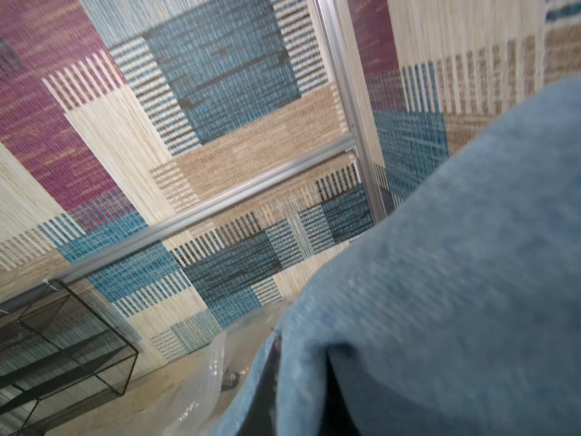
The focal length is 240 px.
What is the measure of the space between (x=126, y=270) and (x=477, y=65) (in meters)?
0.81

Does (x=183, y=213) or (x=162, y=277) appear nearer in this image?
(x=183, y=213)

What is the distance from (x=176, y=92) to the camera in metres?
0.53

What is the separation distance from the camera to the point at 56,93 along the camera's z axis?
0.49m

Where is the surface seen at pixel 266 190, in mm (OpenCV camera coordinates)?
(-64, -69, 653)

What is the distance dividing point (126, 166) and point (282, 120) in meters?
0.37

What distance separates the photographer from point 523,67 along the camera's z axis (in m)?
0.21

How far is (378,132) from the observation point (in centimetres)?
53.1

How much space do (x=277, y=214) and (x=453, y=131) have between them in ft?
1.49

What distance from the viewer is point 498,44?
0.722 feet

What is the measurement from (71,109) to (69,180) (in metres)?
0.15

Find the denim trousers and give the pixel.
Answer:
(478, 265)

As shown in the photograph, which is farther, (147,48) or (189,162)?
(189,162)

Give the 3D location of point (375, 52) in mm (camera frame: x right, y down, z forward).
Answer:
(149, -270, 421)

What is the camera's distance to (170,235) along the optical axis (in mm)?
655

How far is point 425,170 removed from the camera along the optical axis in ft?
1.37

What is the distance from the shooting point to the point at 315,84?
58.2cm

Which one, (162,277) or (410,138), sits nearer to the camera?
(410,138)
